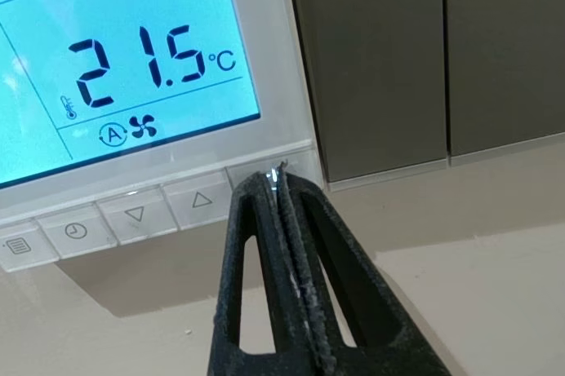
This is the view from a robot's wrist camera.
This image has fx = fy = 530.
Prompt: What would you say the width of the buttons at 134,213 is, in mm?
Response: 15 mm

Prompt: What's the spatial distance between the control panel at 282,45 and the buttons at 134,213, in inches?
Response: 2.0 in

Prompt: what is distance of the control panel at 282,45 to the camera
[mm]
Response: 98 mm

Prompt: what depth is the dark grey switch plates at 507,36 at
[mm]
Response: 101 mm

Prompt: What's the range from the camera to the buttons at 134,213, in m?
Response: 0.121 m

